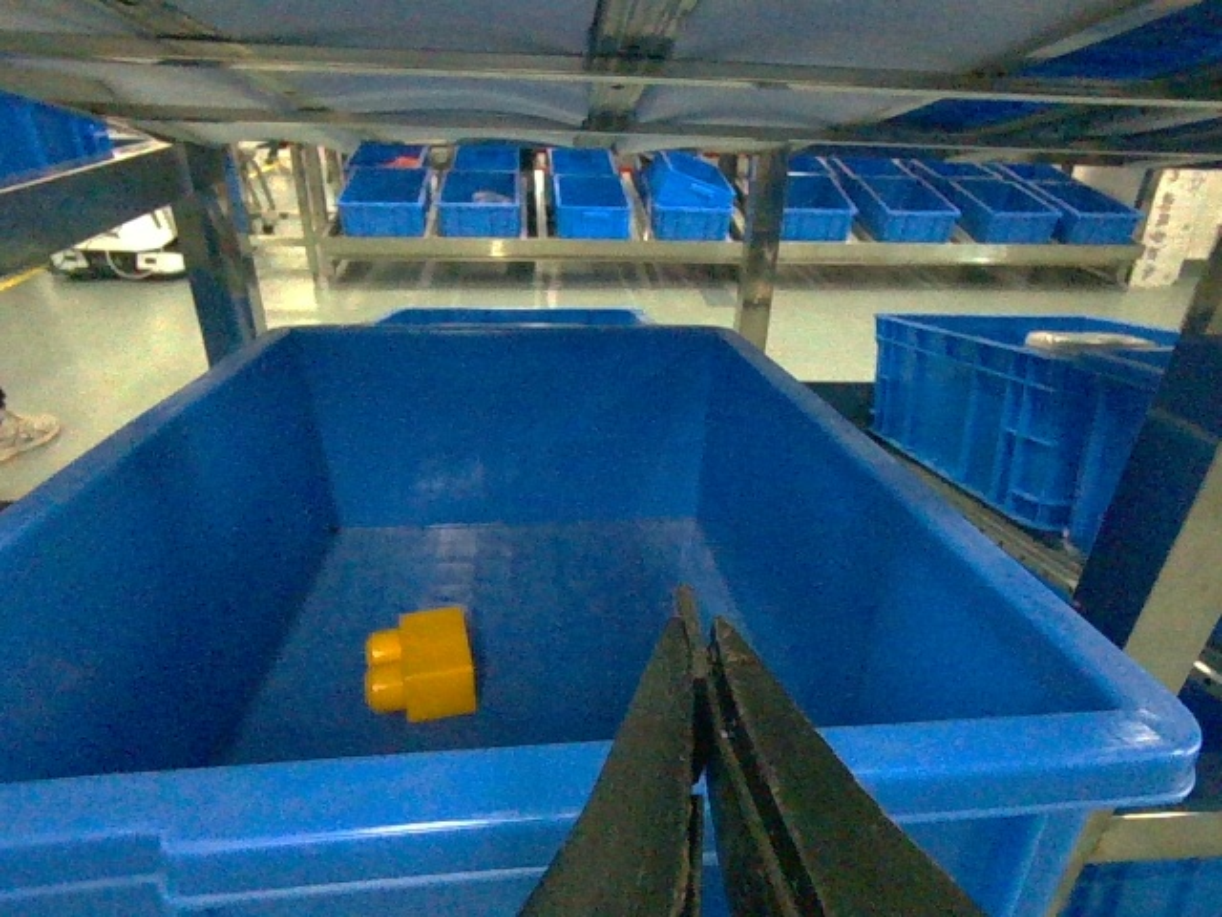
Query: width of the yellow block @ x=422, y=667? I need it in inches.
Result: 2.4 in
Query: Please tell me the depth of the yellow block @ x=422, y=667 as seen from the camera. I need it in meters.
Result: 0.424 m
